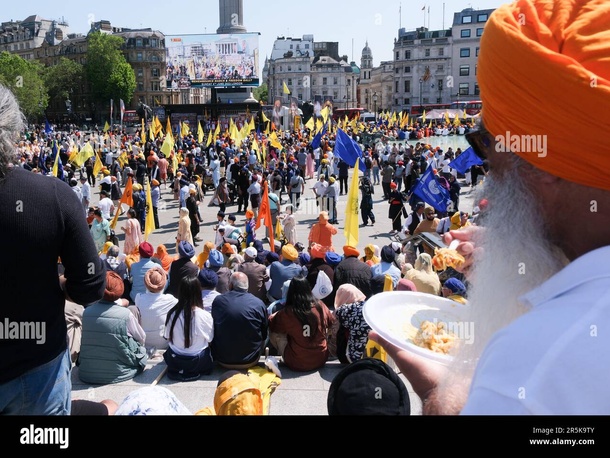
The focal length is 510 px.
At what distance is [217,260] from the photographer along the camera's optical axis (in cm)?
787

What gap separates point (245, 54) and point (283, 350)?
5946cm

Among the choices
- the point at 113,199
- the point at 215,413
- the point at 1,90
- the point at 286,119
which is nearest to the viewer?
the point at 1,90

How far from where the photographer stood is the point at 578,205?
0.94 m

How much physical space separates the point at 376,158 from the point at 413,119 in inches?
1965

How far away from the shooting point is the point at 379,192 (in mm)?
22112

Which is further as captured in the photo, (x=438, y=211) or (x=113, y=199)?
(x=113, y=199)

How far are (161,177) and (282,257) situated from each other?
15.9 meters

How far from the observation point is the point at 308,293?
5.63 meters

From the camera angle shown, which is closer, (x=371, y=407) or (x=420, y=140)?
(x=371, y=407)

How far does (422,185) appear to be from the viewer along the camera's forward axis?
11512mm

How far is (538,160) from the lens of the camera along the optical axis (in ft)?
3.14

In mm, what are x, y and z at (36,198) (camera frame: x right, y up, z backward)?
(-948, 107, -1813)

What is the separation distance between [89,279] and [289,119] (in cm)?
5056

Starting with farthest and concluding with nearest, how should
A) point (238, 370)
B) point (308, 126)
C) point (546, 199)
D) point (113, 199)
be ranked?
point (308, 126), point (113, 199), point (238, 370), point (546, 199)

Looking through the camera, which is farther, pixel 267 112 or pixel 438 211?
pixel 267 112

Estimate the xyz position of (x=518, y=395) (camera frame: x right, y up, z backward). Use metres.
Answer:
(0.29, -0.23, -0.70)

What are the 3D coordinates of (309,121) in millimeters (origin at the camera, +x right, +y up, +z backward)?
(257, 6418, -30640)

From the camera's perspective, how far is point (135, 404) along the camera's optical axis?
8.64ft

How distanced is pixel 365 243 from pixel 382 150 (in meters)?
14.6

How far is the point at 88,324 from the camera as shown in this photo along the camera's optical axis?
516 cm

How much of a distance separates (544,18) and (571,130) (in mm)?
266

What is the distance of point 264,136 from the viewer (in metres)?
30.3
